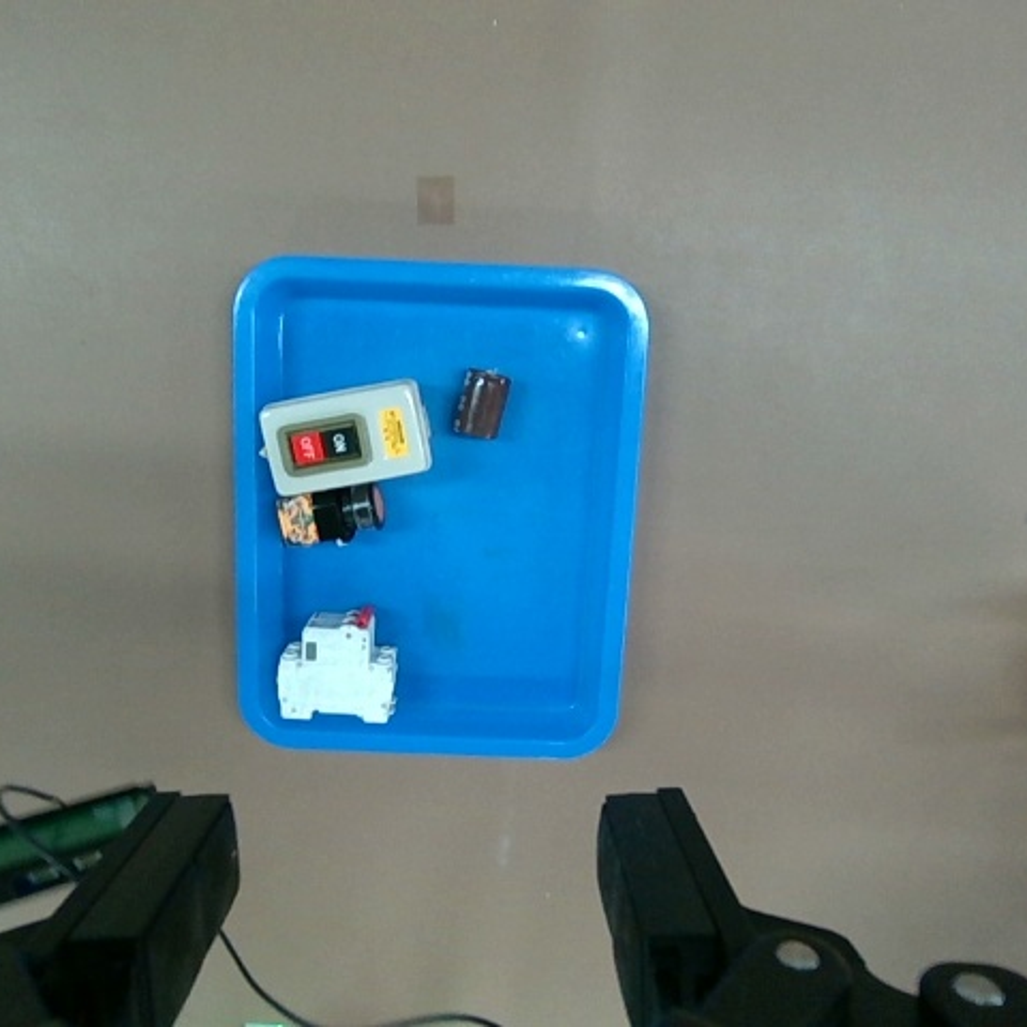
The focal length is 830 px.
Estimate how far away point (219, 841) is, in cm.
16.3
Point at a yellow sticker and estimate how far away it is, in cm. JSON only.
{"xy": [390, 418], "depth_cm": 51.2}
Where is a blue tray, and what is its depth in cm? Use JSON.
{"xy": [495, 572], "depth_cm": 58.7}
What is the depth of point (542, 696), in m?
0.604
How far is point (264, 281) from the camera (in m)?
0.516
